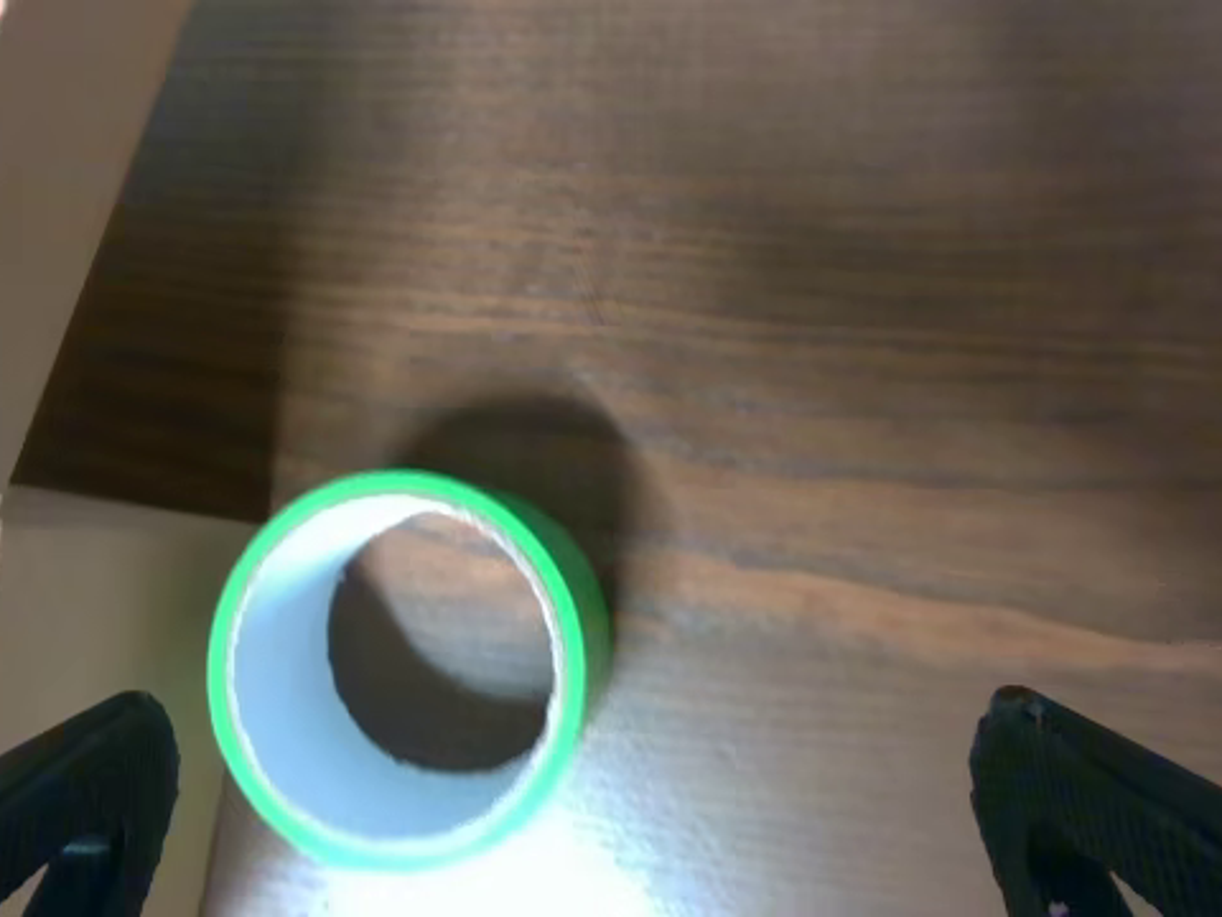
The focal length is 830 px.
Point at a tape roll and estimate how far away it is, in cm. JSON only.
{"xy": [378, 813], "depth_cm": 19.8}
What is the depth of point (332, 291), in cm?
24.7
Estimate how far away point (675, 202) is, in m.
0.233
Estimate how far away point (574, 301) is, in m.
0.235
